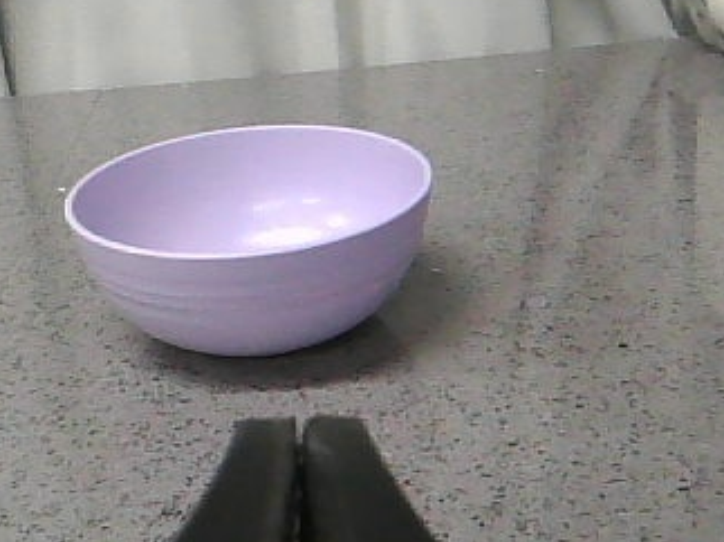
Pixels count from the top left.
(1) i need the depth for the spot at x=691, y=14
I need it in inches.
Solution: Close to 30.0 in.
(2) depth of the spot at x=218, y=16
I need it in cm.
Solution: 76.6 cm, roughly.
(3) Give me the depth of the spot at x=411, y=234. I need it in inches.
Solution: Maybe 15.0 in.
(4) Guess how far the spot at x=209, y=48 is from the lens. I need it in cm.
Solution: That's 77.4 cm.
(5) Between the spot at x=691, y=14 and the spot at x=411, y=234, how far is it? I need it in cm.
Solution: Around 45.9 cm.
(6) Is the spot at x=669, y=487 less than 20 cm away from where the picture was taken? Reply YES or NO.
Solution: NO
